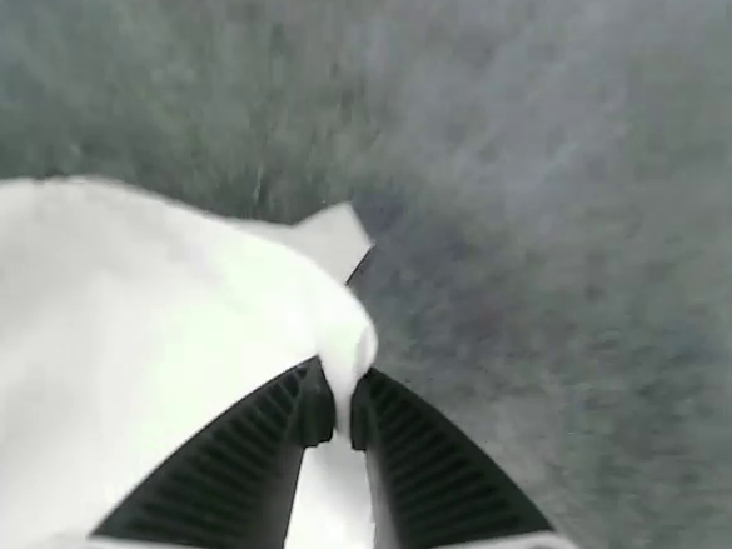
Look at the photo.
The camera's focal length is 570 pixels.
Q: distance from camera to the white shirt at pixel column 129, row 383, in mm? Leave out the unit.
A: 172
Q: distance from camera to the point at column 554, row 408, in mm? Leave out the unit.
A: 226
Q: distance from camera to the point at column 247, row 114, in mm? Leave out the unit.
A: 203
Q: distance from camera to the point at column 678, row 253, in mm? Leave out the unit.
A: 225
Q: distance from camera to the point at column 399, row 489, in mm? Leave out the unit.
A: 92
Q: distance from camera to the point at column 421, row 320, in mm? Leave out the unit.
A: 217
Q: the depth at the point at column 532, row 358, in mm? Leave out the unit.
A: 223
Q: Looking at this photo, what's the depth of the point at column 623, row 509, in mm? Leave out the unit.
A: 233
